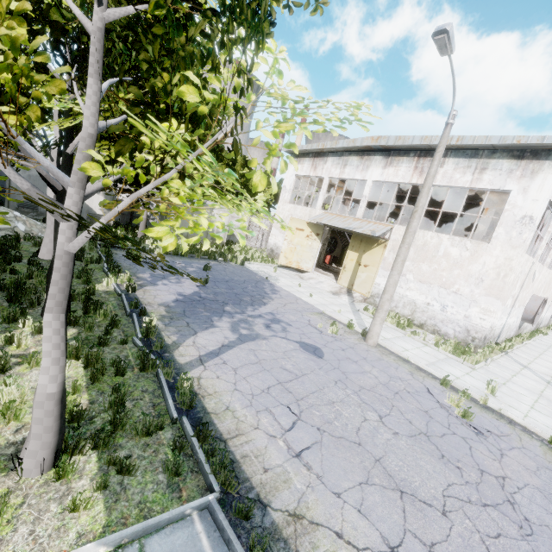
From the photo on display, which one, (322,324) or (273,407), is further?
(322,324)

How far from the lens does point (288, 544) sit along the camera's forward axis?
3537 millimetres

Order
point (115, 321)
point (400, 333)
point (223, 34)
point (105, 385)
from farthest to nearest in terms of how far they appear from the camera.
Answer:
point (400, 333), point (115, 321), point (105, 385), point (223, 34)

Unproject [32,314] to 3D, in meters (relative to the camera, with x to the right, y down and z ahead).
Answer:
(-6.21, 0.98, 7.03)

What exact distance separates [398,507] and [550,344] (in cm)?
2608

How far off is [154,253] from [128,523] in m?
14.9

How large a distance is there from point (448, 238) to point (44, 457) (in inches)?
689

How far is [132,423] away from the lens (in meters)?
4.38

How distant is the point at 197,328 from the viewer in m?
8.66

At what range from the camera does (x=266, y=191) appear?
111ft

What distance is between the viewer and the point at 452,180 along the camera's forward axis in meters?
15.1

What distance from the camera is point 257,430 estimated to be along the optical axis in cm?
524

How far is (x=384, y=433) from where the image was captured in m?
6.13

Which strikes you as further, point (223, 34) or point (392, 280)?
point (392, 280)

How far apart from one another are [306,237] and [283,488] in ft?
62.1

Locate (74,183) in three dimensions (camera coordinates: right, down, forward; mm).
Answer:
(-2236, -1029, 3064)

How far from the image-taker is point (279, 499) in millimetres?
4066

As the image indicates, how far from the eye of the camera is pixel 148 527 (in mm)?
3230

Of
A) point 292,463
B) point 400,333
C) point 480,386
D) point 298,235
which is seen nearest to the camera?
point 292,463

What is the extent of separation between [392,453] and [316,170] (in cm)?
2129

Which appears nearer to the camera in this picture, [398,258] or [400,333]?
[398,258]

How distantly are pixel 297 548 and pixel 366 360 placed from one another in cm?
674

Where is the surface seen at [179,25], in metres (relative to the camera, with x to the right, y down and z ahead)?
(-0.72, -1.88, 2.07)
